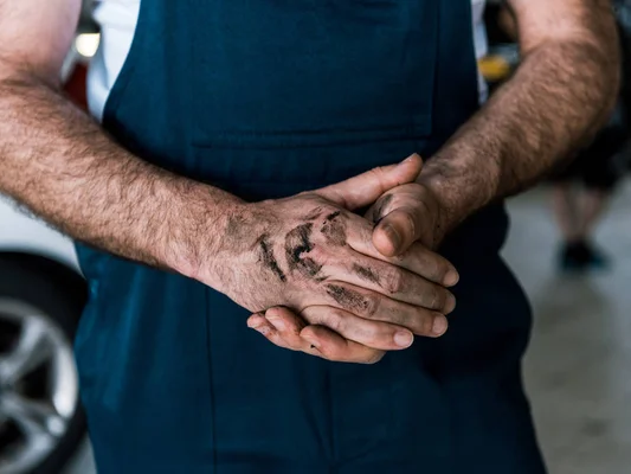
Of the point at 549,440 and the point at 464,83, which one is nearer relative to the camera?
the point at 464,83

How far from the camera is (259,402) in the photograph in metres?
1.09

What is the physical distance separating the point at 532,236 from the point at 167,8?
453 centimetres

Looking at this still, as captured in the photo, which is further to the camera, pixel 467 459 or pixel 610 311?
pixel 610 311

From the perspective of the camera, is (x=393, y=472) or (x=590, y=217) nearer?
(x=393, y=472)

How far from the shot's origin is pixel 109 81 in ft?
3.67

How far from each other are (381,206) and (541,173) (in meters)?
0.31

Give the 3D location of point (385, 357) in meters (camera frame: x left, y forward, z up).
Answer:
(-0.08, 1.11, -0.15)

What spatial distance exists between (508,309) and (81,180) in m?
0.56

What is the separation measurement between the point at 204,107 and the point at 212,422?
37 cm

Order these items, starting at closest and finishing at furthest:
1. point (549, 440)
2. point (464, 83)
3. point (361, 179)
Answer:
point (361, 179)
point (464, 83)
point (549, 440)

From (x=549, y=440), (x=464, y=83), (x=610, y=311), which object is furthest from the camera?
(x=610, y=311)

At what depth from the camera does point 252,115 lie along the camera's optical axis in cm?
105

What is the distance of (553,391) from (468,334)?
241 centimetres

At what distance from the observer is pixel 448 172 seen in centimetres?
104

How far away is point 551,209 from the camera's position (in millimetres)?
5856

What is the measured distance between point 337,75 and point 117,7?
27 cm

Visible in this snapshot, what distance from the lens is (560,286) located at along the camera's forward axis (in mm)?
4525

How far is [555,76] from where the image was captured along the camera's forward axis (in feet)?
3.82

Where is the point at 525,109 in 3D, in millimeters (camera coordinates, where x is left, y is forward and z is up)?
(-261, 1137, 158)

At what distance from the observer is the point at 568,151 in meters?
1.19

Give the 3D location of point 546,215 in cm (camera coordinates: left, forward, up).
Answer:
(-146, 577, 14)

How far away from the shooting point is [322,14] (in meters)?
1.05
